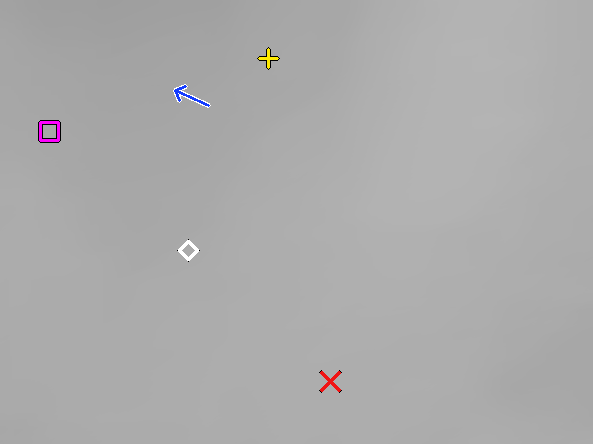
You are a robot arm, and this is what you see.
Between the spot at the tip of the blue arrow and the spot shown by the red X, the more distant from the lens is the spot shown by the red X.
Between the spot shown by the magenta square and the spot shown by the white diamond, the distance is 0.072 metres.
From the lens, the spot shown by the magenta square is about 0.402 metres away.
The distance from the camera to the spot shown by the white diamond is 0.434 metres.
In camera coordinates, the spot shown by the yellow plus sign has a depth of 0.378 metres.
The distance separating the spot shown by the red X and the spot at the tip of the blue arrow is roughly 0.153 metres.
